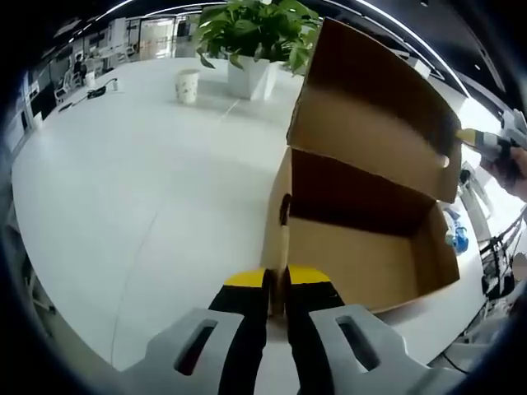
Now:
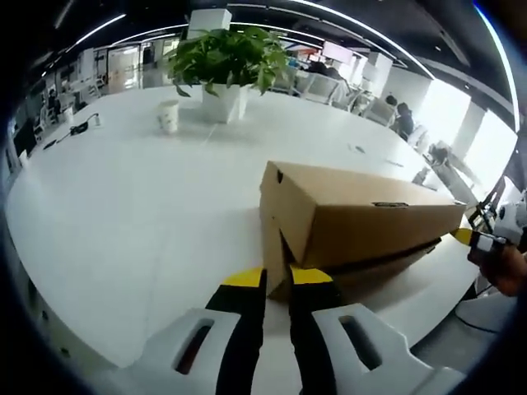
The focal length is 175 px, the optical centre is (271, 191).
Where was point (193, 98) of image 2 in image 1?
[217, 70]
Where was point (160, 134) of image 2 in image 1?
[176, 104]
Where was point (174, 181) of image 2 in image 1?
[179, 156]
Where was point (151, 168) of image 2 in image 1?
[158, 139]
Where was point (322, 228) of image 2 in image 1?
moved
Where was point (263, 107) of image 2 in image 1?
[292, 89]
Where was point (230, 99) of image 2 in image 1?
[257, 74]
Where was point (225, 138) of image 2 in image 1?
[245, 115]
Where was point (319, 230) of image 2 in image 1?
moved
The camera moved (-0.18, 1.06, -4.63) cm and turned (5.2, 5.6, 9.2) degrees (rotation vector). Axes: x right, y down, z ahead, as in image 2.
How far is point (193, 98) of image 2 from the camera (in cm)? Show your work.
Match in image 1: (217, 70)
Lens distortion: too large to triangulate
Depth by eye ≈ 65.5 cm
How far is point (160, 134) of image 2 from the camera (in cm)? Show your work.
Match in image 1: (176, 104)
Lens distortion: too large to triangulate
Depth by eye ≈ 39.8 cm
